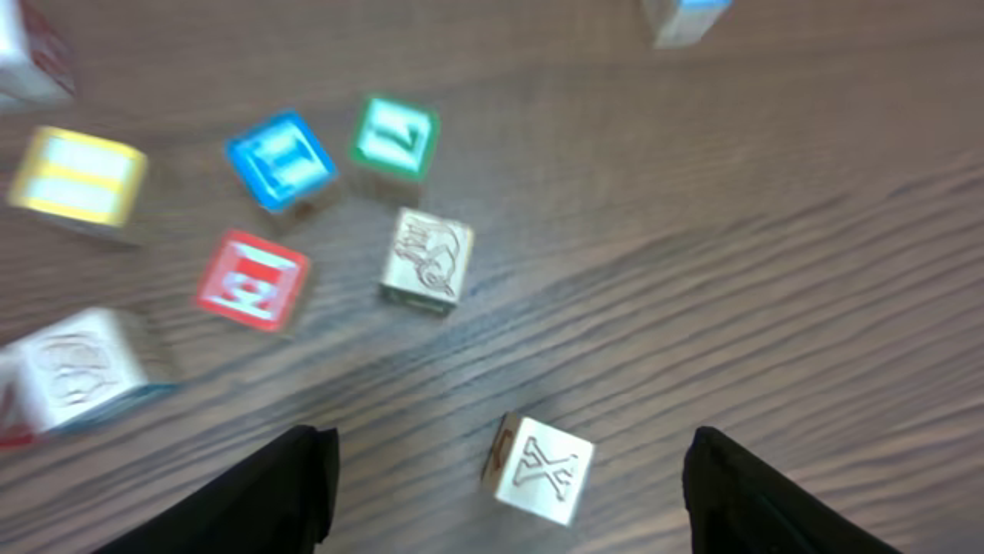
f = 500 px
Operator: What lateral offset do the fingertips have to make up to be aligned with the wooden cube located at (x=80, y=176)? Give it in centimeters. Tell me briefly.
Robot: For the wooden cube located at (x=80, y=176): 14.3 centimeters left.
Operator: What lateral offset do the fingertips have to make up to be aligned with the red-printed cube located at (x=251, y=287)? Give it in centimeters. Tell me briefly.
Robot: Around 8.5 centimeters left.
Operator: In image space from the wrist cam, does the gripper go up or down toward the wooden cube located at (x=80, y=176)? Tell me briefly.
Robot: Up, in its own frame.
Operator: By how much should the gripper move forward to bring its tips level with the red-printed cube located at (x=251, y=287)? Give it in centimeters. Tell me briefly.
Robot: Estimated 8.5 centimeters.
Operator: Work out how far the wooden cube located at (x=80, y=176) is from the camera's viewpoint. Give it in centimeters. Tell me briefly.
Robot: Around 17.2 centimeters.
